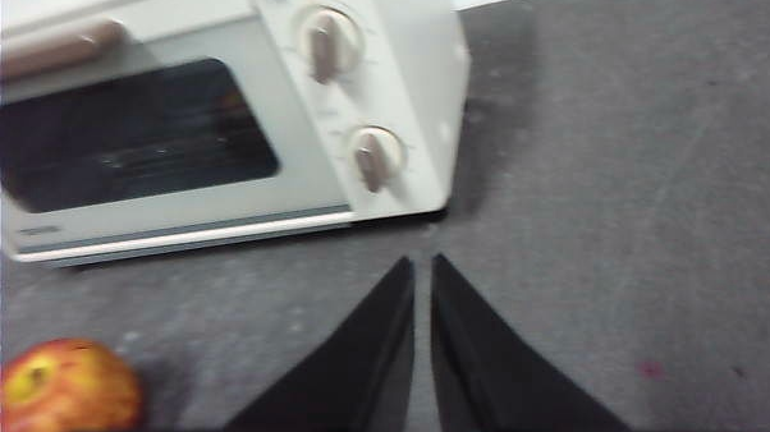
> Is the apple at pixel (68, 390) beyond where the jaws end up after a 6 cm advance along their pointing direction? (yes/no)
yes
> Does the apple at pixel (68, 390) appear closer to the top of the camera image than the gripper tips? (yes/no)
no
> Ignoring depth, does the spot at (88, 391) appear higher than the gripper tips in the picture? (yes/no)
no
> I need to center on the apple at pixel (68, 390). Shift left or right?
left
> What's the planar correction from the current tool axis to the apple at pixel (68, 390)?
left by 17.3 cm; down by 14.7 cm
